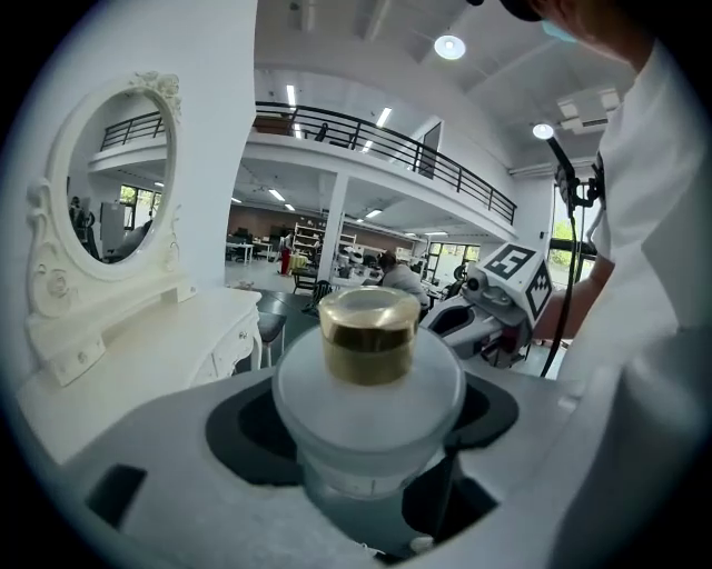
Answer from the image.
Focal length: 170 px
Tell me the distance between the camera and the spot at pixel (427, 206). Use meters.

The camera is 3.62 metres from the spot at pixel (427, 206).

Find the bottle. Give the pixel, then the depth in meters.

(367, 383), 0.07 metres

